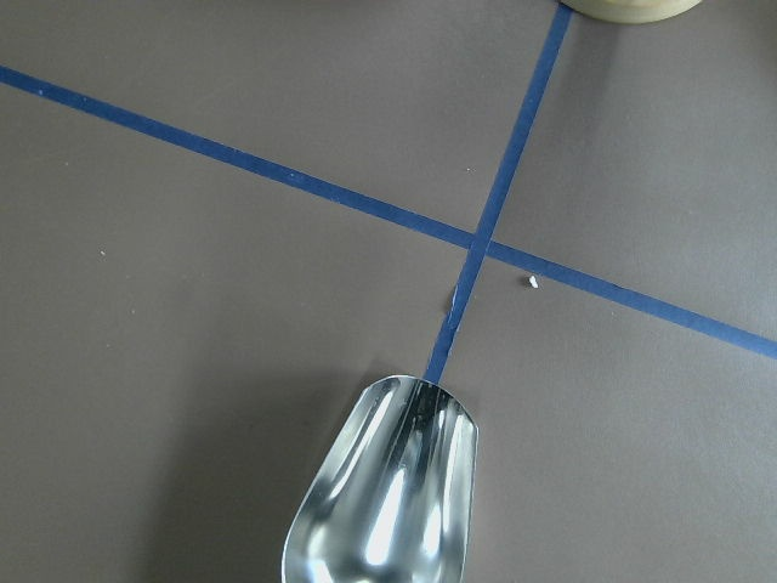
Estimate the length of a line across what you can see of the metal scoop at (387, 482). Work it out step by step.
True span ≈ 9.1 cm
Opposite edges: (315, 476), (471, 490)
Span in pixels = √((471 − 315)² + (490 − 476)²) = 157 px
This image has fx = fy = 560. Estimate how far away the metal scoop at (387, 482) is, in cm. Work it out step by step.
Distance from the camera = focal length × true span / span in pixels = 560 × 9.1 / 157 = 32.5 cm
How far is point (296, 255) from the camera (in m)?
0.343
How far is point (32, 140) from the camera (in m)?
0.344
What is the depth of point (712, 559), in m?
0.338
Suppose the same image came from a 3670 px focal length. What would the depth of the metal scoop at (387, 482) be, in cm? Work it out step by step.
Distance from the camera = focal length × true span / span in pixels = 3670 × 9.1 / 157 = 212.7 cm
